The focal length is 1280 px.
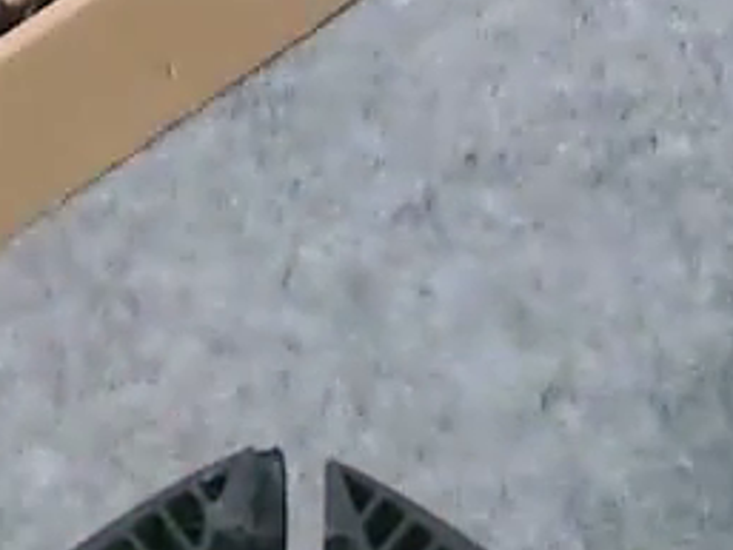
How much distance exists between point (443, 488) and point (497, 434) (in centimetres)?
2.0

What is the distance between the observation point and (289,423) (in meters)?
0.35

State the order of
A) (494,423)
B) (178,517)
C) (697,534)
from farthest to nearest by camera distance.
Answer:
(494,423)
(697,534)
(178,517)

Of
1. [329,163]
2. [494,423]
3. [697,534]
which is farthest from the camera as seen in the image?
[329,163]

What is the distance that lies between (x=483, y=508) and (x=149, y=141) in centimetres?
15.9

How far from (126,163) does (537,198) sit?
130 millimetres

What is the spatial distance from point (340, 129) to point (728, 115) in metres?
0.12

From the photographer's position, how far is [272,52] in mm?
408

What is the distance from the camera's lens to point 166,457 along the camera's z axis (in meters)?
0.36

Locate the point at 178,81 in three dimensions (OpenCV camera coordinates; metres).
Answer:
(-0.057, -0.059, 0.391)

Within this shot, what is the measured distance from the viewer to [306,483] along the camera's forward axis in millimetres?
345

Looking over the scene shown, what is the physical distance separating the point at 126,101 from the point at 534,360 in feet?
0.47

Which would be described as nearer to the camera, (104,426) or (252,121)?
(104,426)

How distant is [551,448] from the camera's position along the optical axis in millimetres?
337

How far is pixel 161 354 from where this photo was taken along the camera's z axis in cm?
37.1

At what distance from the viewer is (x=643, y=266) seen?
1.163 feet

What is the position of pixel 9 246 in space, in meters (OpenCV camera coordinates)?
(-0.110, -0.009, 0.399)

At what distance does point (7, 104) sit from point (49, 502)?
0.11m

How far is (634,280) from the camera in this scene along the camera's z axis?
1.158 ft

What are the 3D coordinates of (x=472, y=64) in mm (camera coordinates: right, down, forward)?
(33, -65, 396)

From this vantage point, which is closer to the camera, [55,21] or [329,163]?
[55,21]

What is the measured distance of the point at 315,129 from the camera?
396 mm

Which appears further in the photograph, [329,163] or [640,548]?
[329,163]
